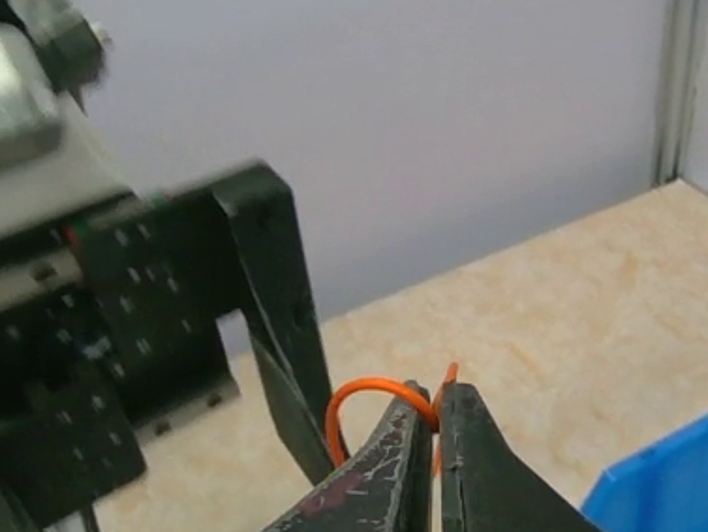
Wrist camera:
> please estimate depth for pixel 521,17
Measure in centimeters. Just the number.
78.4
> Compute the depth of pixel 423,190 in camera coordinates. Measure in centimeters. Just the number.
84.0
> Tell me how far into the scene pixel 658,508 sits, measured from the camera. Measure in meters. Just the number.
0.516
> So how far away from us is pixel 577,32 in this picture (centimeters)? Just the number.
82.0
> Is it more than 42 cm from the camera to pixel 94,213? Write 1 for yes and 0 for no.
0
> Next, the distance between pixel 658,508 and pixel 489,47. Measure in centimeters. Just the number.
46.8
